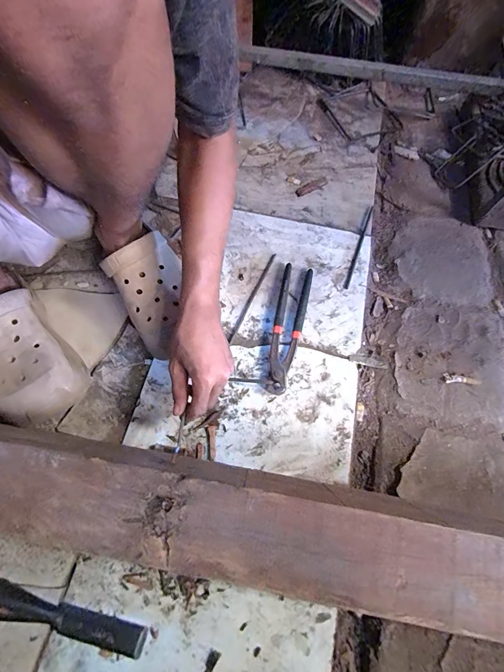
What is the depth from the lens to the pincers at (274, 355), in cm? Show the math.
Edges: (306, 271), (281, 394)
Physical size across the line of sight ≈ 19.7 cm
Size in pixels = √((306 − 281)² + (394 − 271)²) = 126 px
Focal length ≈ 300 px
Depth = focal length × physical size ÷ size in pixels = 300 × 19.7 ÷ 126 = 46.9 cm
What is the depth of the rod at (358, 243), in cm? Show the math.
Edges: (371, 206), (344, 289)
Physical size across the line of sight ≈ 15.9 cm
Size in pixels = √((371 − 344)² + (289 − 206)²) = 87 px
Depth = focal length × physical size ÷ size in pixels = 300 × 15.9 ÷ 87 = 54.8 cm
